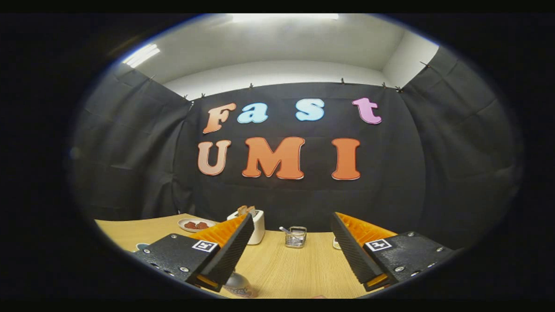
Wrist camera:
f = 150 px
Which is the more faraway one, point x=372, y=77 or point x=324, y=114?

Given point x=372, y=77 and point x=324, y=114, the farther one from the lens is point x=372, y=77.

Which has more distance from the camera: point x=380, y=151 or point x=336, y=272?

Of the two, point x=336, y=272 and point x=380, y=151, the farther is point x=380, y=151.

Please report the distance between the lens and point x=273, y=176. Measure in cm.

Point x=273, y=176 has a depth from the camera of 87.6 centimetres.

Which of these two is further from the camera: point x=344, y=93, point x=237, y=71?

Of point x=344, y=93 and point x=237, y=71, the camera is farther from point x=237, y=71.

